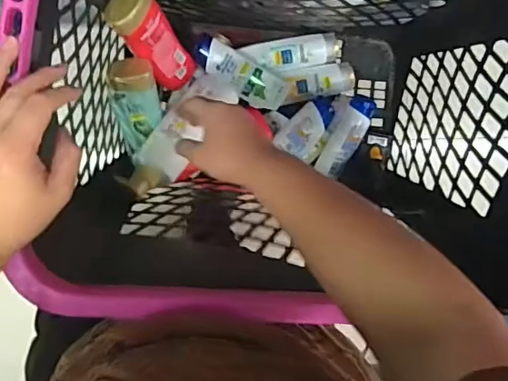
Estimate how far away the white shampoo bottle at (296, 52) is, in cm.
90.5
